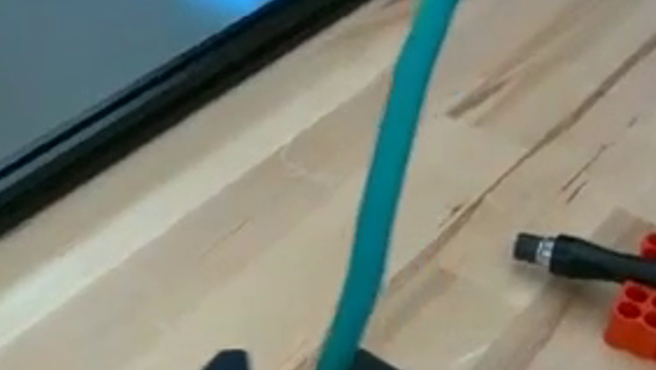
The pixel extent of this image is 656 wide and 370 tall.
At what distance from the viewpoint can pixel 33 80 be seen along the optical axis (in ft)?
6.440

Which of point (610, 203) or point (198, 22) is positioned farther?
point (198, 22)

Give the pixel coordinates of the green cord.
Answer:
(394, 182)

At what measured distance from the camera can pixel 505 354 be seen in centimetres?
26.0

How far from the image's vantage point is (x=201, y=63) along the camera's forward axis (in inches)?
14.88

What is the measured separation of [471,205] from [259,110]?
4.57 inches

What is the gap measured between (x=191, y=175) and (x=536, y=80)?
0.571 feet

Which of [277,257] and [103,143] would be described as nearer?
[277,257]

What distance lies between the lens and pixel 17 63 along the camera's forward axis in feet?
6.674

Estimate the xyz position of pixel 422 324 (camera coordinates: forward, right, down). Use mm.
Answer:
(270, 32, 49)

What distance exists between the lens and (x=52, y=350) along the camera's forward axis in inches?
10.20

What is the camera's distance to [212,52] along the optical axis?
1.267ft

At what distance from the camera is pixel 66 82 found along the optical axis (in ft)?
6.389

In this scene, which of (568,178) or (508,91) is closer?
(568,178)

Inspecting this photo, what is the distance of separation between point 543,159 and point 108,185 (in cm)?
19.0

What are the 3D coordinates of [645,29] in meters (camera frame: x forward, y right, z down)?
(0.424, 0.159, -0.078)

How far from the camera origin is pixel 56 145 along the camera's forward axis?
0.331 meters

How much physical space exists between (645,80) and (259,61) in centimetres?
18.5
